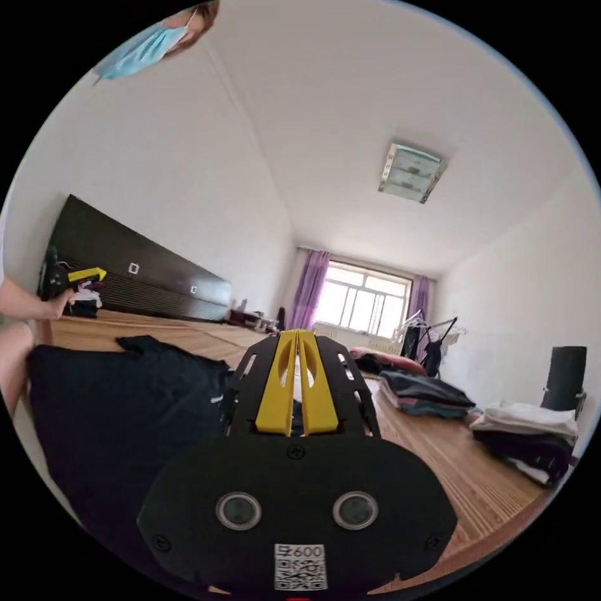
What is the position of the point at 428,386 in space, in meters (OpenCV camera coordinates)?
(0.653, 0.425, 0.705)

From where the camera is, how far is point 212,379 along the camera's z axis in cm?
60.3

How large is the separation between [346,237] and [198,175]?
3602mm

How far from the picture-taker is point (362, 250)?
4.647m

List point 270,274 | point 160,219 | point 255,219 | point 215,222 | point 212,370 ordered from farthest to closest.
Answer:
point 270,274 > point 255,219 > point 215,222 > point 160,219 > point 212,370

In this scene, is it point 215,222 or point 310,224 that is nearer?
point 215,222

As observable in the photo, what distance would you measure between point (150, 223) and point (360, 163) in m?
2.901

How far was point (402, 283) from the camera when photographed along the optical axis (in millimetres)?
5117

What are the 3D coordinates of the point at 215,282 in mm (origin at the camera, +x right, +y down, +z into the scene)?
(-1151, -260, 2265)

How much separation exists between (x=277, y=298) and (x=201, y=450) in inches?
188.19

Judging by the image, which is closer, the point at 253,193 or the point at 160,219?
the point at 160,219

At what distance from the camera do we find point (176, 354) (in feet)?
2.280

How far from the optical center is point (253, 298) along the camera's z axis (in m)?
3.506

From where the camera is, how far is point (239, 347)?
124.4cm

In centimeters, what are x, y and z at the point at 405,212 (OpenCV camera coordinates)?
(202.0, -170.9, 288.2)

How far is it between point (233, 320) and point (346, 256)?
387.1 cm

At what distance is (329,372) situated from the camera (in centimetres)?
7.9

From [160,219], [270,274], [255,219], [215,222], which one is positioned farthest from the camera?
[270,274]

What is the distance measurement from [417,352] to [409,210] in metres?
2.865

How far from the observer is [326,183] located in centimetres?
284.7

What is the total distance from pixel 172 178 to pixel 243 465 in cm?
214.3

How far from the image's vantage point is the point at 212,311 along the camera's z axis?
7.481 feet

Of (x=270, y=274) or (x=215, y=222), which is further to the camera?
(x=270, y=274)
